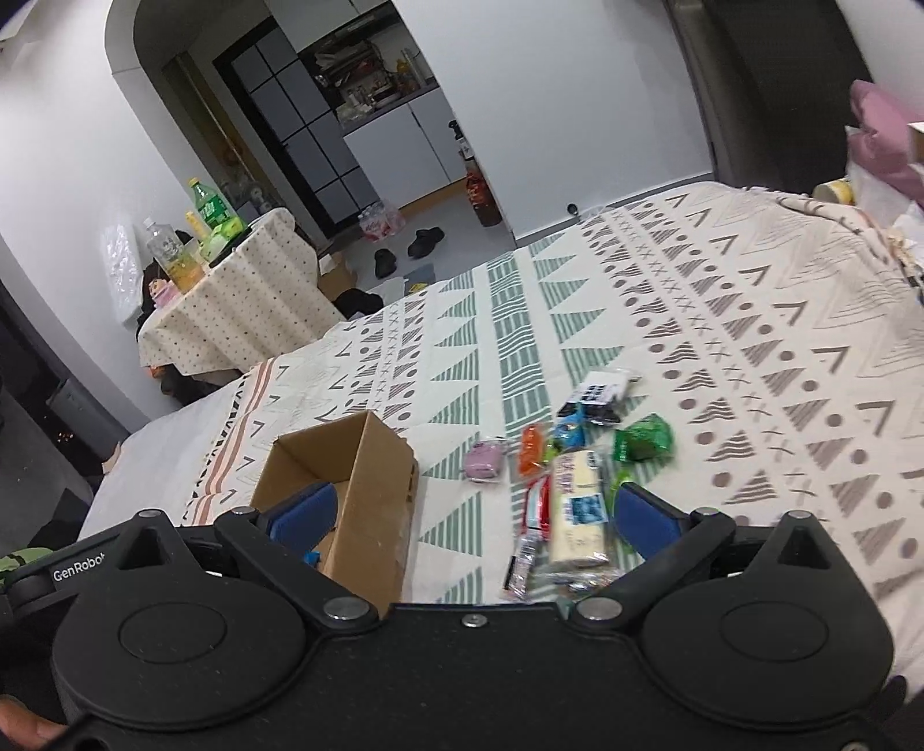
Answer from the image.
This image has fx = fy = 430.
Mirror this picture across its vertical midline: is the green packet at (x=644, y=438) now right or left of centre? Answer: left
If the arm on the image's left takes whichever of the two is further left, which does it take, the pink packet at (x=485, y=462) or the green packet at (x=644, y=438)? Answer: the pink packet
